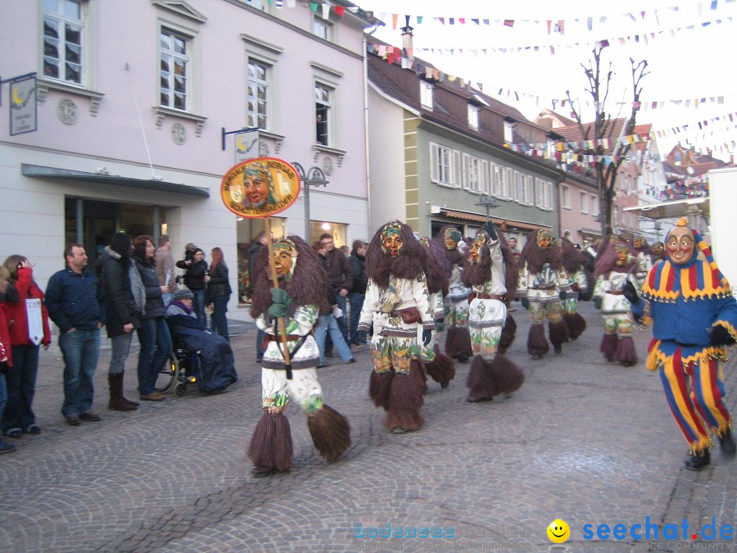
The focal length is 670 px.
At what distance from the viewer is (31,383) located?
6.21 metres

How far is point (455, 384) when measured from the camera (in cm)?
809

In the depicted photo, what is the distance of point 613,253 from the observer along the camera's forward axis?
9.55 m

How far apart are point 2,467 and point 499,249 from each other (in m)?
5.21

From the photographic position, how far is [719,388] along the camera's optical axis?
14.7 feet

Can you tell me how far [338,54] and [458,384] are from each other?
13.9 m

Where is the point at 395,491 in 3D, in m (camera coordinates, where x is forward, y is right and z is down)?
(4.32, 0.18, 1.39)

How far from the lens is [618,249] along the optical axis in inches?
375

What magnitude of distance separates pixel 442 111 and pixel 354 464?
24.2m

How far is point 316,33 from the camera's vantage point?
18.7m

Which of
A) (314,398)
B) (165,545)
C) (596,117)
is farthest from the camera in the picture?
(596,117)

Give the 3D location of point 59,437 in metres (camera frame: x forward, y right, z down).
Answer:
(6.09, -2.83, 1.48)

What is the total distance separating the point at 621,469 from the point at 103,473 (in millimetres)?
3750

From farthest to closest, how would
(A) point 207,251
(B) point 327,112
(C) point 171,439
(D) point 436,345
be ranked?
1. (B) point 327,112
2. (A) point 207,251
3. (D) point 436,345
4. (C) point 171,439

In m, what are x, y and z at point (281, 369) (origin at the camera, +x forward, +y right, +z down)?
(4.81, -0.63, 0.67)

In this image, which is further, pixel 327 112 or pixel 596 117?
pixel 596 117

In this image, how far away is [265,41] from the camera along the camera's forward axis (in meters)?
16.7

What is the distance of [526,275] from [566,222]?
30.5m

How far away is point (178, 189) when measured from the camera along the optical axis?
532 inches

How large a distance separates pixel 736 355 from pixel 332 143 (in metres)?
12.3

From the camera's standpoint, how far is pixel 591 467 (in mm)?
4648

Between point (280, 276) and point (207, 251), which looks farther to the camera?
point (207, 251)

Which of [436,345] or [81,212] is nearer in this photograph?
[436,345]
